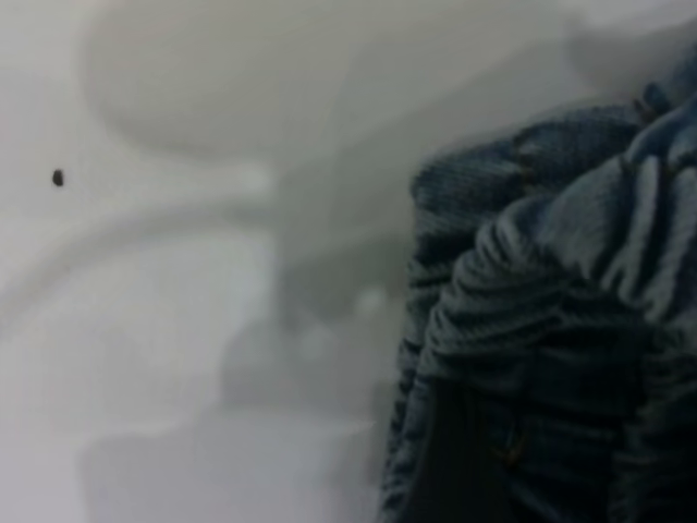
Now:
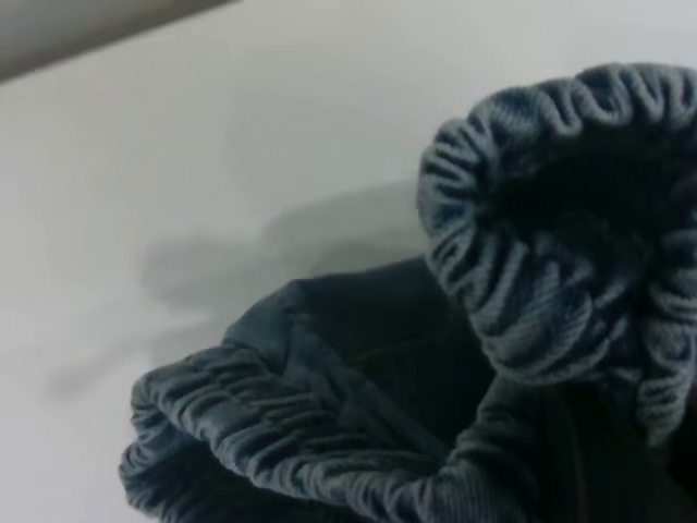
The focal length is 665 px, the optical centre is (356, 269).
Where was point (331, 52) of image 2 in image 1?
out of view
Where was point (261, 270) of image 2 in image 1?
out of view
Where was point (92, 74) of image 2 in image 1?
out of view
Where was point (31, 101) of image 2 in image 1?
out of view
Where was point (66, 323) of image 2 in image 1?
out of view
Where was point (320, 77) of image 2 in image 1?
out of view
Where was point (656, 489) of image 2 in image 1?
on the gripper
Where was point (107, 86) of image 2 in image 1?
out of view
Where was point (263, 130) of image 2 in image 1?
out of view
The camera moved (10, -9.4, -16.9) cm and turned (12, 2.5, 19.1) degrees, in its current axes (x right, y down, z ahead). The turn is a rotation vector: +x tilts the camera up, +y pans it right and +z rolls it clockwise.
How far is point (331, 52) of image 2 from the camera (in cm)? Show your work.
Same point in image 1: out of view, so can't triangulate
Estimated depth ~ 37.8 cm
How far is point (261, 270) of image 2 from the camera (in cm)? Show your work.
Same point in image 1: out of view, so can't triangulate
Estimated depth ~ 37.5 cm
